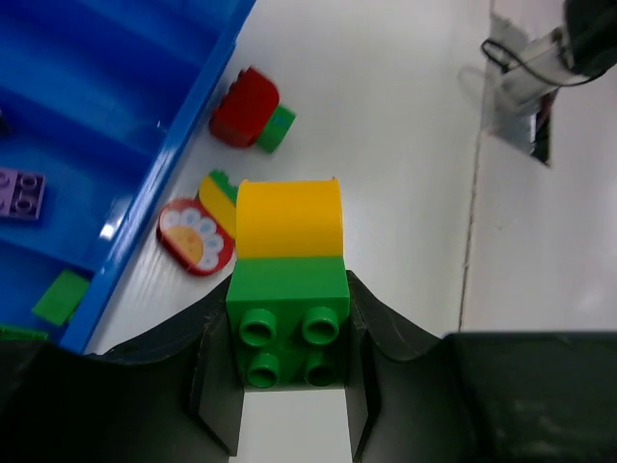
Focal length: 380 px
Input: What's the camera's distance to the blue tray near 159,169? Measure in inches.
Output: 9.1
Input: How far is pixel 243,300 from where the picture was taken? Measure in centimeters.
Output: 10.2
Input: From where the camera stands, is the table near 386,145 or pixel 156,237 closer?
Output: pixel 156,237
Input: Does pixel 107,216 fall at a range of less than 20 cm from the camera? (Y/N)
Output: N.
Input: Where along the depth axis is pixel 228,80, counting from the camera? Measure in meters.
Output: 0.357
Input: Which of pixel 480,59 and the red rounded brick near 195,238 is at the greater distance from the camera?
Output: pixel 480,59
